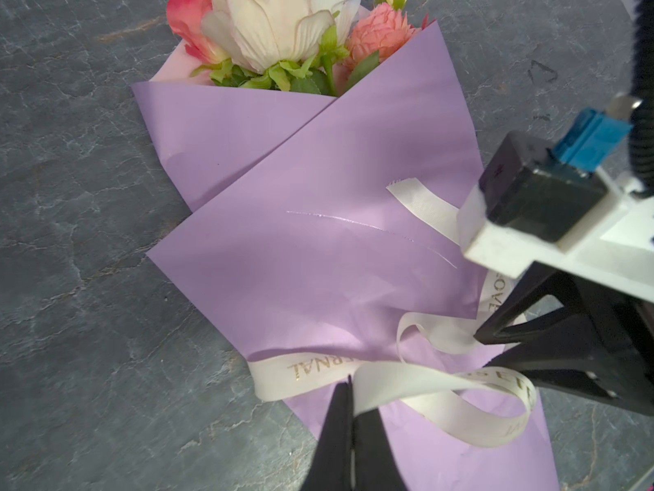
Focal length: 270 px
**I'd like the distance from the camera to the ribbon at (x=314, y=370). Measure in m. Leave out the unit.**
0.184

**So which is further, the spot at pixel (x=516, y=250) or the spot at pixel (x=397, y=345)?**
spot at pixel (x=397, y=345)

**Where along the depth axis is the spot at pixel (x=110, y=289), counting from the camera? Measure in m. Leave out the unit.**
0.211

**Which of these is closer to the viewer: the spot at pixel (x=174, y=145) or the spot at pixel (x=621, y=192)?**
spot at pixel (x=621, y=192)

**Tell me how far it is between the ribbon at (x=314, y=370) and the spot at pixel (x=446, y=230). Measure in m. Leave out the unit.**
0.152

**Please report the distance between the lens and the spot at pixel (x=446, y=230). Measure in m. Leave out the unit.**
0.234

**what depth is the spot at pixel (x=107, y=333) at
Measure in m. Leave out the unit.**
0.206

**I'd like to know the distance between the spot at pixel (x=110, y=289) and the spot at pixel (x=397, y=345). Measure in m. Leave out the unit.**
0.212

